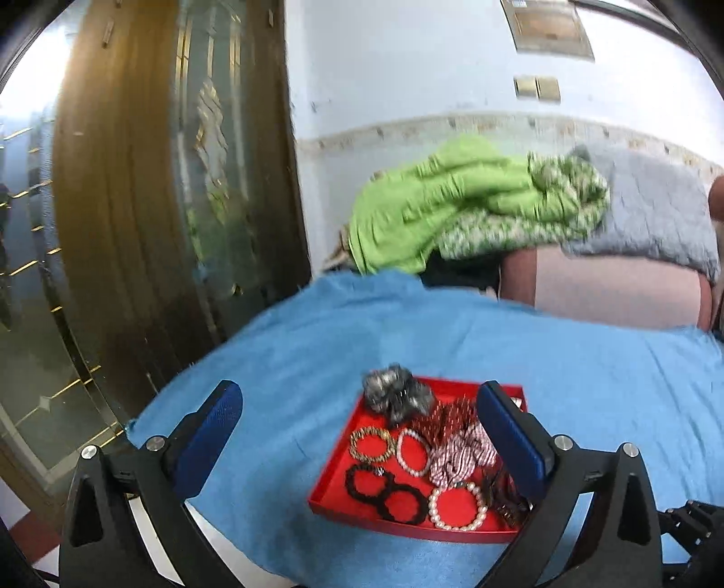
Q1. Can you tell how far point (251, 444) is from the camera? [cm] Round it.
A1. Close to 32 cm.

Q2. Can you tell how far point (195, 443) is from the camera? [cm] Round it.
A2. Close to 7 cm.

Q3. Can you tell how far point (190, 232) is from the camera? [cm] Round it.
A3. Close to 79 cm.

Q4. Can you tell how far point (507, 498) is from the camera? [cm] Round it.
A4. Close to 19 cm.

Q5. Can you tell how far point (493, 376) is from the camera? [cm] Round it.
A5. Close to 43 cm.

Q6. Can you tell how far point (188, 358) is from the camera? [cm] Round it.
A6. Close to 82 cm.

